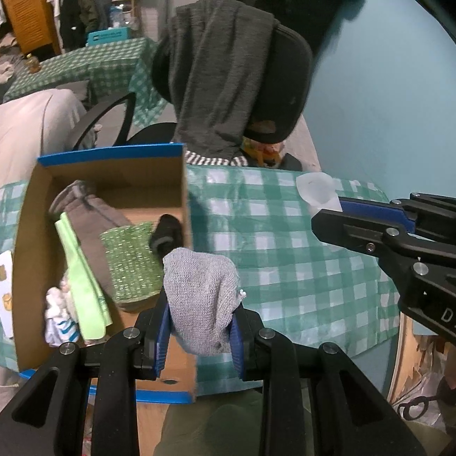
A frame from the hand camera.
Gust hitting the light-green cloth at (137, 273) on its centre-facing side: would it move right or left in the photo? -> left
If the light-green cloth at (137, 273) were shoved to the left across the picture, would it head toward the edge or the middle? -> the edge
